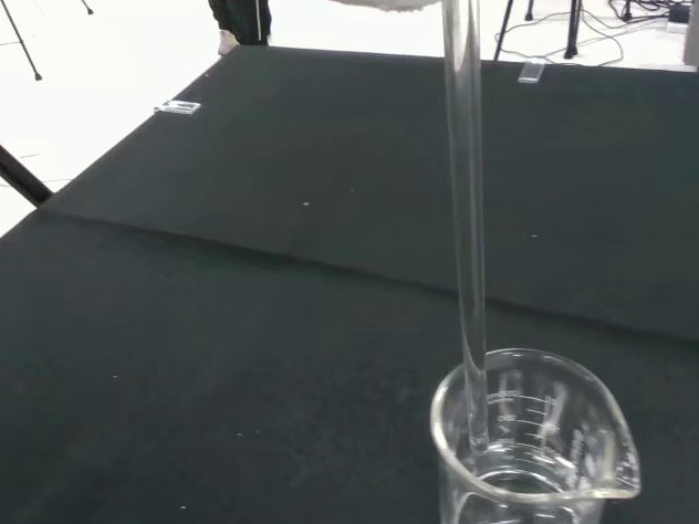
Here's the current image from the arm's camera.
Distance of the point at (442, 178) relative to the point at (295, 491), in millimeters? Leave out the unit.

289

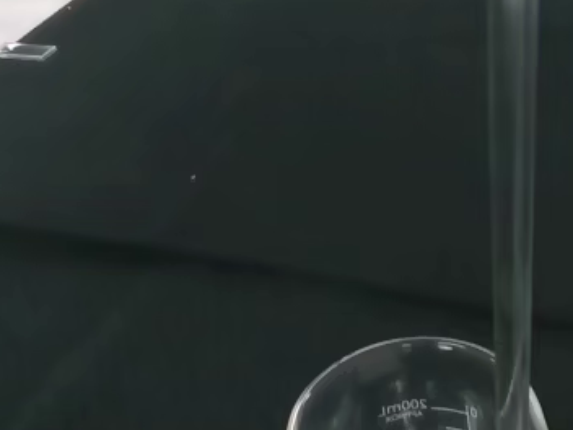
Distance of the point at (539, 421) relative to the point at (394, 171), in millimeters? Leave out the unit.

294

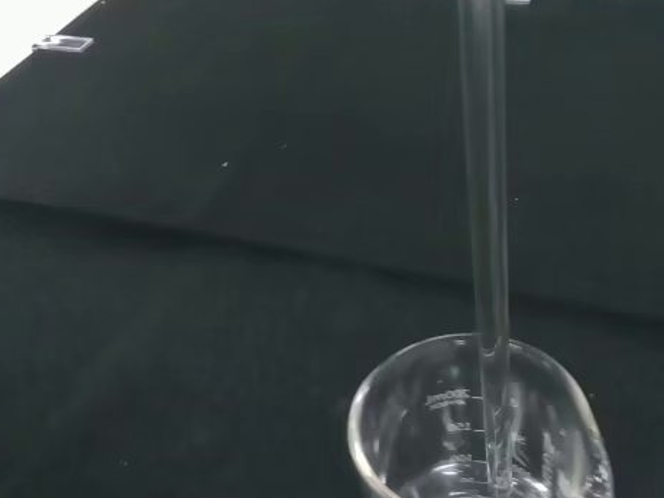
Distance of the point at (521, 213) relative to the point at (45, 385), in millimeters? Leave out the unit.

253

